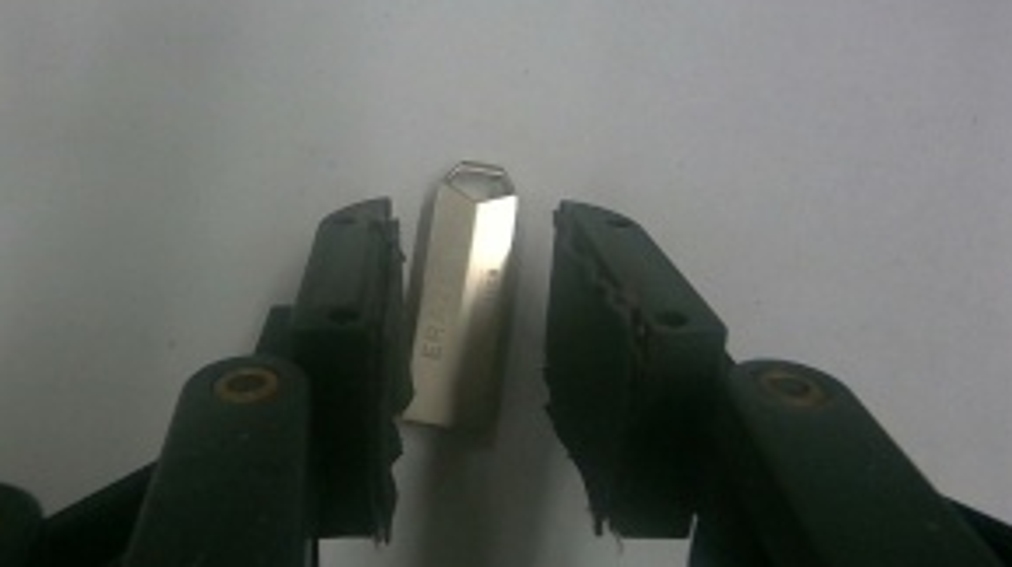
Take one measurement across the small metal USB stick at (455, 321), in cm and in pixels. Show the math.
Actual size ≈ 3.9 cm
Edges: (445, 424), (473, 163)
Apparent size = √((473 − 445)² + (424 − 163)²) = 262 px
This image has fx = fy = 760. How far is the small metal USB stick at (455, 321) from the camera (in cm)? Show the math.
Distance = focal length × actual size / apparent size = 760 × 3.9 / 262 = 11.3 cm
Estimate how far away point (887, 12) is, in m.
0.123
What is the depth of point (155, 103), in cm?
11.7
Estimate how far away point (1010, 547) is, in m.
0.059
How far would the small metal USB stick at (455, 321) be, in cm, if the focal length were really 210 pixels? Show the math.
Distance = focal length × actual size / apparent size = 210 × 3.9 / 262 = 3.1 cm
